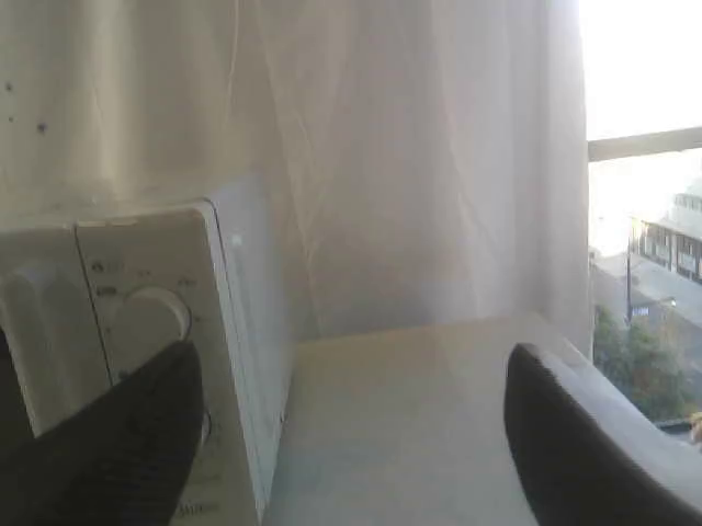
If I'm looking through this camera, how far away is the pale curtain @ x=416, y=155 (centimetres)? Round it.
Approximately 74 centimetres.
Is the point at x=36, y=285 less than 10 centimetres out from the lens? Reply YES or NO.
NO
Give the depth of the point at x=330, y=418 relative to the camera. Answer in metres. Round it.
0.55 metres.
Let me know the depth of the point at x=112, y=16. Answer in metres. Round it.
About 0.70 metres.
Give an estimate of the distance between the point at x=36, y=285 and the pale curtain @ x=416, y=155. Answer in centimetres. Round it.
Approximately 52 centimetres.
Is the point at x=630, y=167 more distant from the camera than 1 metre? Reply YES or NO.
NO
